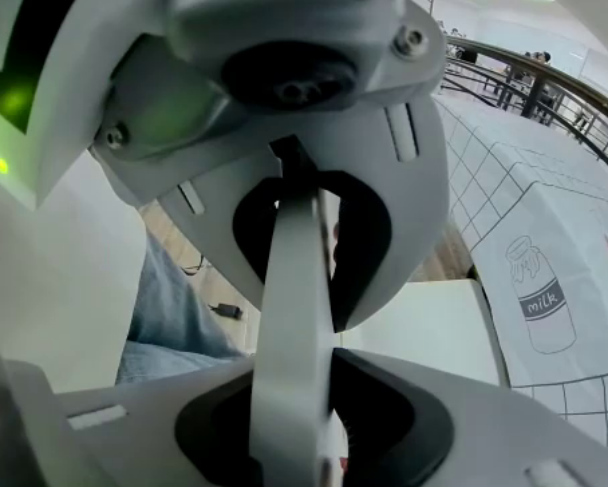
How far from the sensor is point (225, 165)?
0.070m

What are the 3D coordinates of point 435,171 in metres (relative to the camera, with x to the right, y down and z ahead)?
(0.046, -0.025, 0.061)

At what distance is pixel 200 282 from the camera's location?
1.013 metres

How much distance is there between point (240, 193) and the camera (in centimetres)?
7.6

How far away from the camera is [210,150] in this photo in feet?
0.210

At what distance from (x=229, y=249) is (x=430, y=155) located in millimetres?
91

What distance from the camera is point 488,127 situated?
0.304 meters

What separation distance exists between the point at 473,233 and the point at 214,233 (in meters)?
0.485

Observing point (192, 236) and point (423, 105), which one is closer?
point (423, 105)

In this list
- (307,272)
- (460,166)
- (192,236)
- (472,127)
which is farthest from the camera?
(460,166)

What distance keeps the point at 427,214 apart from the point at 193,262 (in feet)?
4.119

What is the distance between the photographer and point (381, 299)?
0.100 m

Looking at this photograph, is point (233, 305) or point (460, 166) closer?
point (460, 166)

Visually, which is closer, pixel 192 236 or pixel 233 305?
pixel 192 236

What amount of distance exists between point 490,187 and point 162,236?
5.424ft

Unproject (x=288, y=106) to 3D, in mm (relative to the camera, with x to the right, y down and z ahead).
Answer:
(-4, -35, 47)

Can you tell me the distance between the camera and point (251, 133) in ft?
0.197

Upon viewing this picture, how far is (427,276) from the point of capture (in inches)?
35.87

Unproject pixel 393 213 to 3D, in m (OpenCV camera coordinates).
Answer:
(0.034, -0.012, 0.073)

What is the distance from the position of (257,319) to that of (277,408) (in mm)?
913

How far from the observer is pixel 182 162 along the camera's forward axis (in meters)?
0.066

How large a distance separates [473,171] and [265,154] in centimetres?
47.5

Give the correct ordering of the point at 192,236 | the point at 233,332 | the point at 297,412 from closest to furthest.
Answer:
the point at 297,412, the point at 192,236, the point at 233,332
